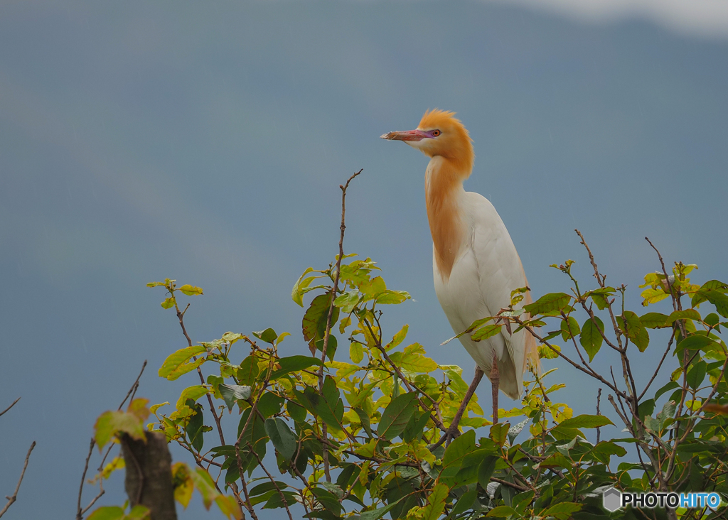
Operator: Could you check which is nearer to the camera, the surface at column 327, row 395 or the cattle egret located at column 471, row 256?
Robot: the surface at column 327, row 395
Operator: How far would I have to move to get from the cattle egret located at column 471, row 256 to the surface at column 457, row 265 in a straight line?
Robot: 1.9 centimetres
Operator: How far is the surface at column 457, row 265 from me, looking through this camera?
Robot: 89.2 centimetres
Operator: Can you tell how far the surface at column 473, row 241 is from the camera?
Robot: 89.7 centimetres
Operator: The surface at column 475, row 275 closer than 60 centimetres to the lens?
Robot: no
